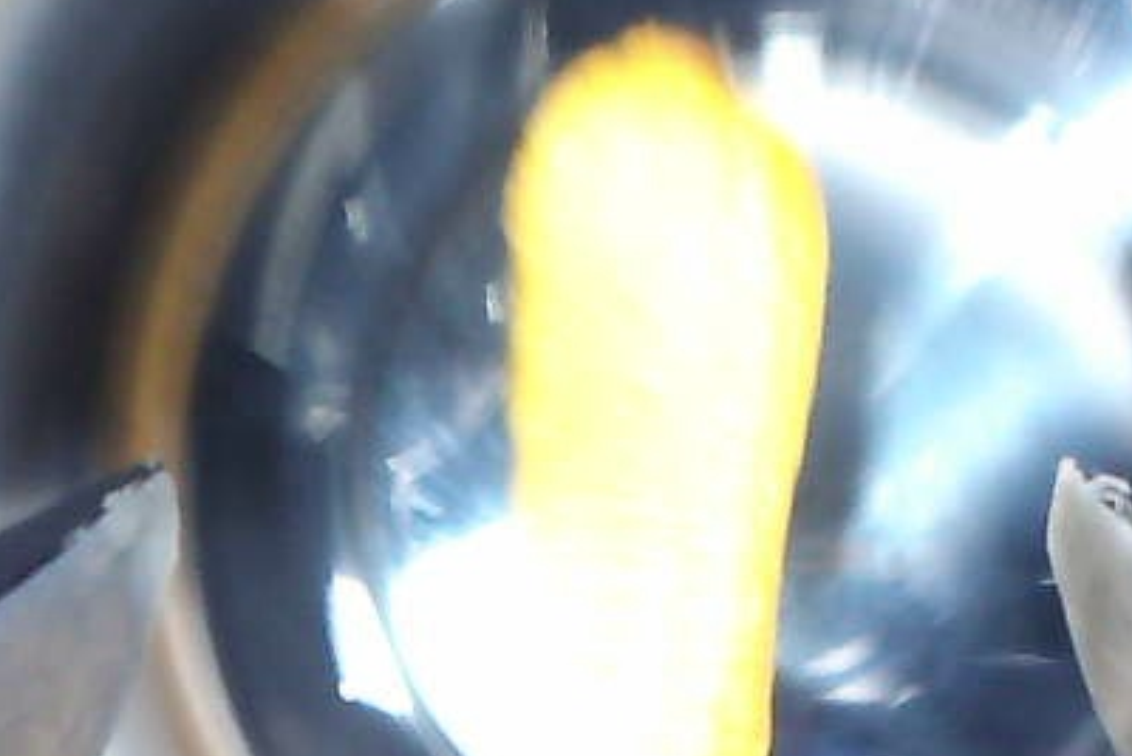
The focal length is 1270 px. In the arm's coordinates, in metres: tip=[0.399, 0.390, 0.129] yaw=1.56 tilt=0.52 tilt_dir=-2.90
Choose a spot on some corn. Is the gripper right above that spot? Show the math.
Corn: pixel (660, 460)
Going straight down, the gripper lands at: (673, 484)
Error right in the picture ≈ -0.002 m
Error up in the picture ≈ 0.004 m
Picture right, in the arm's axes = (cos(yaw), sin(yaw)) = (cos(1.56), sin(1.56)) = (0.011, 1.000)
Picture up, in the arm's axes = (-sin(yaw), cos(yaw)) = (-1.000, 0.011)
Move = error right · picture right + error up · picture up = -0.002 · (0.011, 1.000) + 0.004 · (-1.000, 0.011) = (-0.004, -0.002) m
Target = tip + move = (0.399, 0.390) + (-0.004, -0.002) = (0.395, 0.388) m
Length of the move = √((-0.004)² + (-0.002)²) = 0.004 m
Lined up (within 0.02 m)? 0.004 < 0.02, so yes
